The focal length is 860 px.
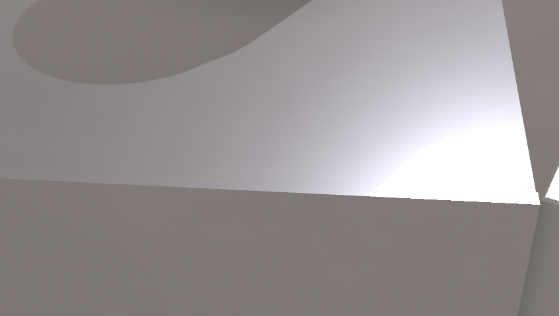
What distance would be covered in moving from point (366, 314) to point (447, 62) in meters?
0.104

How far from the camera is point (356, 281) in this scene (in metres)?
0.301

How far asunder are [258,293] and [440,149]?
0.274 ft

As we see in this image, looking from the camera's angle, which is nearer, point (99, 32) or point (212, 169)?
point (212, 169)

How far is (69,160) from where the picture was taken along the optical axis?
0.297 meters

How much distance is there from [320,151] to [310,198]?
23mm

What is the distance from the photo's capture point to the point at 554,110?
814 millimetres

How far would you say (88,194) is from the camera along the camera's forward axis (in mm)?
290

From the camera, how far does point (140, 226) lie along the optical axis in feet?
0.973

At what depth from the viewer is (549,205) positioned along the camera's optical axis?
273 mm

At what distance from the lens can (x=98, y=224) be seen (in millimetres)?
299

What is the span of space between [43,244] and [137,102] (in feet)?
0.207

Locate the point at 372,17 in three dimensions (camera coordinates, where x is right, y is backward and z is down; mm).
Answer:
(40, -368, -61)

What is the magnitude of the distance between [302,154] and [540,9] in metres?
0.521

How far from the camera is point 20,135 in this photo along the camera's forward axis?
31.0cm

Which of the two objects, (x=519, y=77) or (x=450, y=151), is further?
(x=519, y=77)

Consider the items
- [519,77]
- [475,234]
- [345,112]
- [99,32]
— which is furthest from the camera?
[519,77]

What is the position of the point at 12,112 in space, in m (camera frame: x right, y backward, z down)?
(-0.100, -0.321, -0.017)

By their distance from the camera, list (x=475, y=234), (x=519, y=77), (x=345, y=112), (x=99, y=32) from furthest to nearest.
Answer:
1. (x=519, y=77)
2. (x=99, y=32)
3. (x=345, y=112)
4. (x=475, y=234)

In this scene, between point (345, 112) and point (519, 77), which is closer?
point (345, 112)

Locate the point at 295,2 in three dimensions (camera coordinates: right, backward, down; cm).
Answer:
(0.7, -38.1, -6.9)

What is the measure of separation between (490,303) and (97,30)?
197mm

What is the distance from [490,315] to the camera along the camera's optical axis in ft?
0.998
